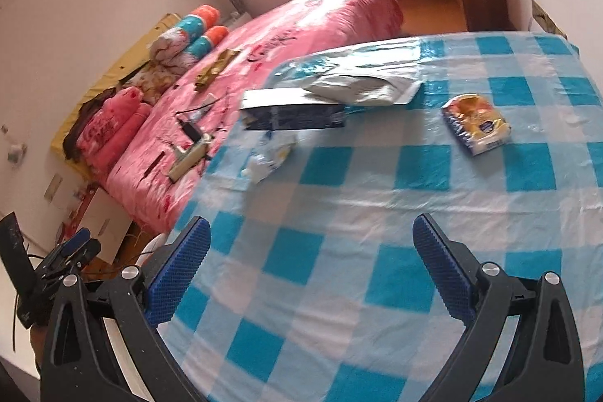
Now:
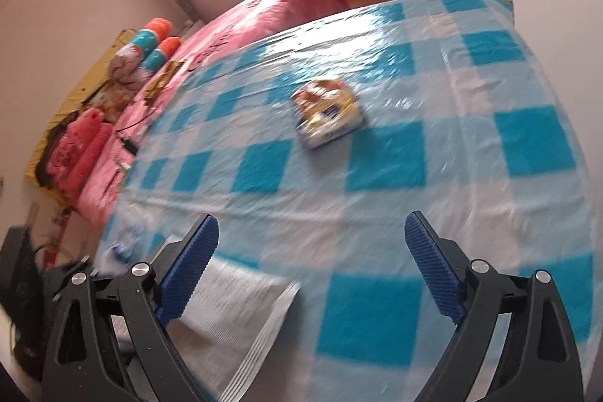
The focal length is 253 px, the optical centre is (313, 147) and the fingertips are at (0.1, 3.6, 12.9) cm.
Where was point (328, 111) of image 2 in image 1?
[483, 125]
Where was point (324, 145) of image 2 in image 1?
[483, 153]
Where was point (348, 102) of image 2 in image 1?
[499, 120]
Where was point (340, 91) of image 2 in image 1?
[490, 110]
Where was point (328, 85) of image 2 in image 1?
[476, 103]
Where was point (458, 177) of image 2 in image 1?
[573, 184]
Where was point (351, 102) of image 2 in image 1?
[503, 121]
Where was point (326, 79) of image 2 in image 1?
[474, 98]
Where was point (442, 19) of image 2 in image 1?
[542, 59]
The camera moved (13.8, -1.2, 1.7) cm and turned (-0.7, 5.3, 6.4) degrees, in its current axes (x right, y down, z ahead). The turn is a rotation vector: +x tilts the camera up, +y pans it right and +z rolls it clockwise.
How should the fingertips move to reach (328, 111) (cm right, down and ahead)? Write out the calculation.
Match in image 1: (483, 125)
Lens distortion: too large to triangulate
Estimated depth ≈ 21.2 cm
Right of the camera = (x − centre x) × depth ÷ focal length = (328 − 313) × 21.2 ÷ 253 = 1.3 cm
Down from the camera = (y − centre y) × depth ÷ focal length = (111 − 147) × 21.2 ÷ 253 = -3.0 cm
From the fingertips = (right, down, depth) − fingertips = (1.3, -3.0, 21.2) − (0.1, 3.6, 12.9) = (1.2, -6.6, 8.3) cm
If I closed now, would that point be between the fingertips? no
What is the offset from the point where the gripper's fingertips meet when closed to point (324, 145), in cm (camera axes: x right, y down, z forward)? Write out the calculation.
Match in image 1: (483, 153)
Lens distortion: too large to triangulate
Estimated depth ≈ 20.8 cm
Right of the camera = (x − centre x) × depth ÷ focal length = (324 − 313) × 20.8 ÷ 253 = 0.9 cm
Down from the camera = (y − centre y) × depth ÷ focal length = (145 − 147) × 20.8 ÷ 253 = -0.2 cm
From the fingertips = (right, down, depth) − fingertips = (0.9, -0.2, 20.8) − (0.1, 3.6, 12.9) = (0.8, -3.8, 7.9) cm
If I closed now, would that point be between the fingertips? no
